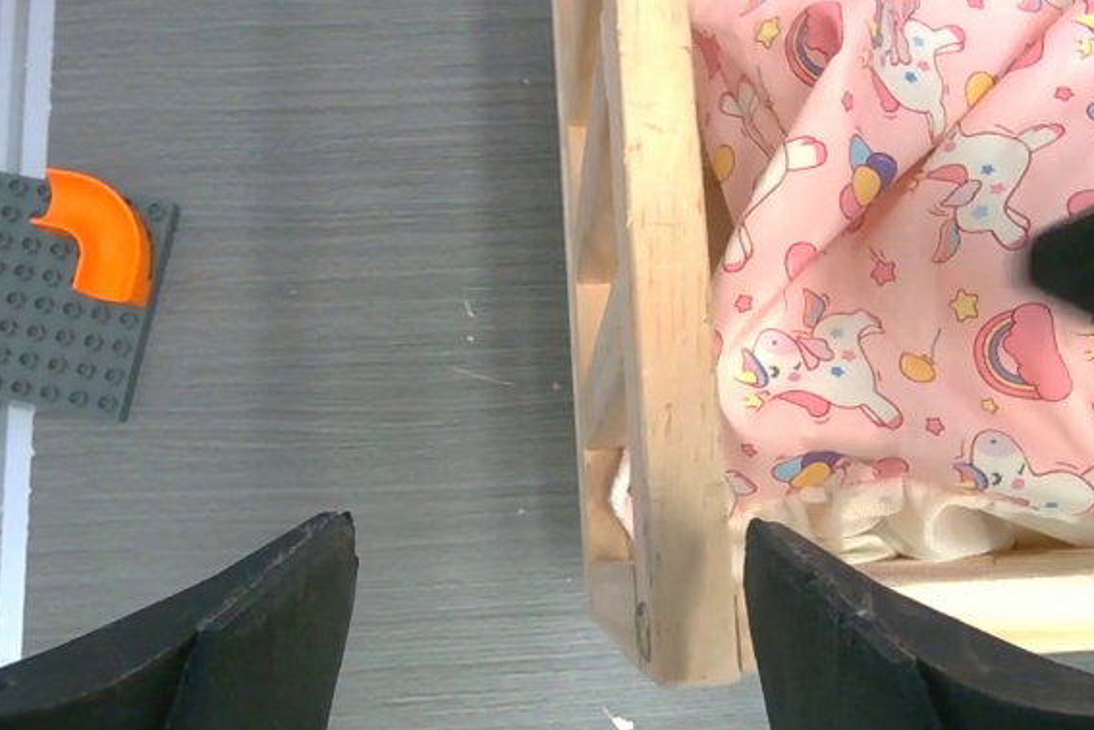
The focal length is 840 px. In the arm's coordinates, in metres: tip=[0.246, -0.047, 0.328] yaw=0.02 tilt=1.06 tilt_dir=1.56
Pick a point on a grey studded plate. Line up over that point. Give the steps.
Grey studded plate: at (14, 317)
Going straight down, the gripper lands at: (527, 567)
Gap right in the picture ≈ -0.288 m
Gap up in the picture ≈ 0.136 m
Picture right, in the arm's axes = (cos(yaw), sin(yaw)) = (cos(0.02), sin(0.02)) = (1.000, 0.020)
Picture up, in the arm's axes = (-sin(yaw), cos(yaw)) = (-0.020, 1.000)
Move = gap right · picture right + gap up · picture up = -0.288 · (1.000, 0.020) + 0.136 · (-0.020, 1.000) = (-0.291, 0.130) m
Target = tip + move = (0.246, -0.047) + (-0.291, 0.130) = (-0.045, 0.083) m
Length of the move = √((-0.291)² + 0.130²) = 0.319 m
Lined up to begin with (within 0.02 m)? 0.319 ≥ 0.02, so no
